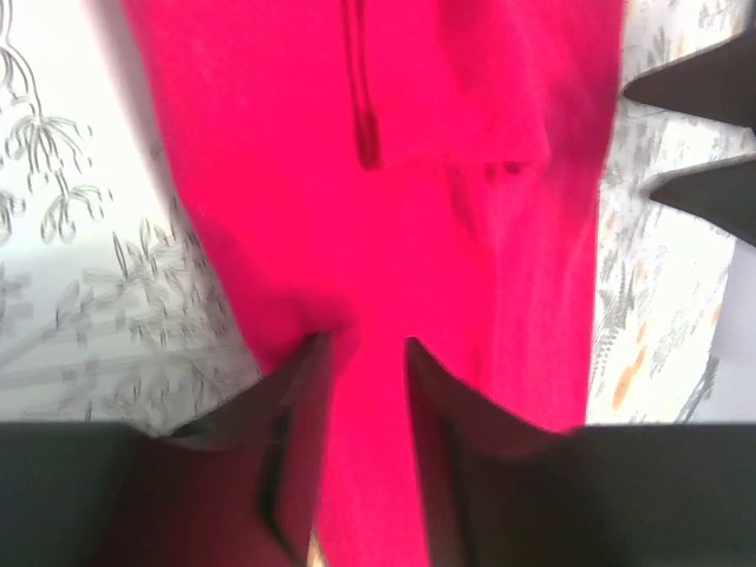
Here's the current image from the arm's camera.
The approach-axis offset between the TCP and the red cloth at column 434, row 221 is 5 centimetres.
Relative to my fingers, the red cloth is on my right.
